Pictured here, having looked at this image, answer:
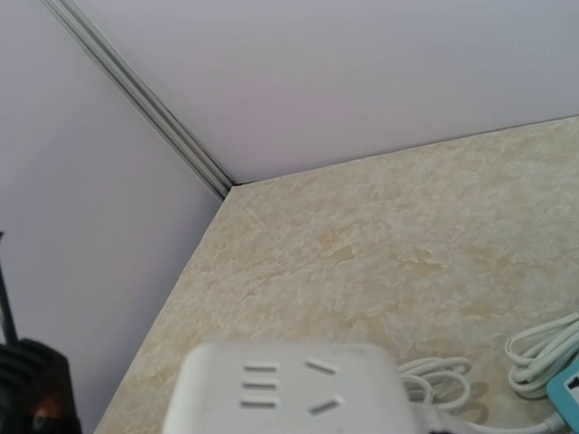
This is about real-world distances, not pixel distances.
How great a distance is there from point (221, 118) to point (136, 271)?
0.304m

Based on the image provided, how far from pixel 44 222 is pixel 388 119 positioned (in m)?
0.540

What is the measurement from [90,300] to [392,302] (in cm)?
47.9

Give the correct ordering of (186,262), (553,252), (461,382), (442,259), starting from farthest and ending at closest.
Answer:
(186,262), (442,259), (553,252), (461,382)

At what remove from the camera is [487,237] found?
478 millimetres

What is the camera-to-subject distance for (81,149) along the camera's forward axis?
2.365 ft

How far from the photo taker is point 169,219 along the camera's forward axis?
2.754 feet

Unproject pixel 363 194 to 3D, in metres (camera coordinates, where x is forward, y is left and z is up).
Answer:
(0.655, -0.112, 0.033)

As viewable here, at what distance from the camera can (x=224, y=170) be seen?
0.911m

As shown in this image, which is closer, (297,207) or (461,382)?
(461,382)

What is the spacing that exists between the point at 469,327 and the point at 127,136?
2.095ft

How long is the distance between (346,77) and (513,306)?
0.378 m

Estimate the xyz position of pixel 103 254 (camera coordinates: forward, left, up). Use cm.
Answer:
(73.0, 29.9, -6.1)

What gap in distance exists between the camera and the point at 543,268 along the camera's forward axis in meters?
0.412

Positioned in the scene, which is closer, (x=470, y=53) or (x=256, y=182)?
(x=470, y=53)

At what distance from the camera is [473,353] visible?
0.399 m

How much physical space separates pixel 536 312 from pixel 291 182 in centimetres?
48.6

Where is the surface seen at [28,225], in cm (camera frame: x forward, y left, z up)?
(64.0, 38.5, -1.2)

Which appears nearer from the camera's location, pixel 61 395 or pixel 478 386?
pixel 61 395

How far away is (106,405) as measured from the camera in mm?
694

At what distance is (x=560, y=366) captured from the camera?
1.062 feet

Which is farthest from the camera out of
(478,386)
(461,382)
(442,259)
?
(442,259)

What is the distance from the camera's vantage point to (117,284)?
0.743 metres
